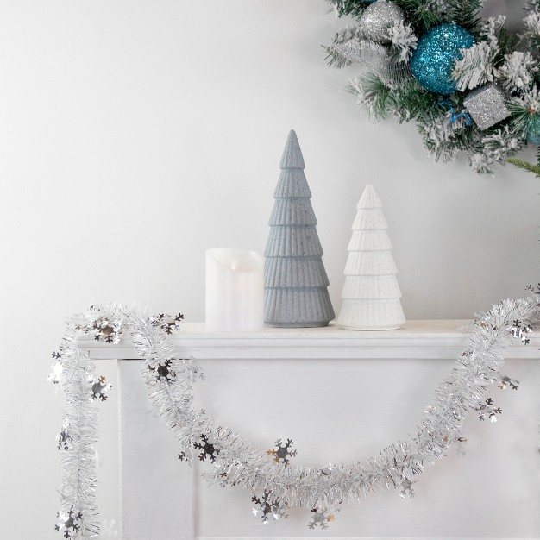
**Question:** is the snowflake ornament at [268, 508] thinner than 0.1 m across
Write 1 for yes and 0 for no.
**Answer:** 1

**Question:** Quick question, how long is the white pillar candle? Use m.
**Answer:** 0.10 m.

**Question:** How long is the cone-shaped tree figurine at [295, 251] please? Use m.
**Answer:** 0.26 m.

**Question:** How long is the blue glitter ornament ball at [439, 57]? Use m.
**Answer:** 0.09 m.

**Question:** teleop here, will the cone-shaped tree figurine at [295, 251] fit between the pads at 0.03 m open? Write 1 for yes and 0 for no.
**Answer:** 0

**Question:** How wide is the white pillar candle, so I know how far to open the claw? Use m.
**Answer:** 0.07 m.

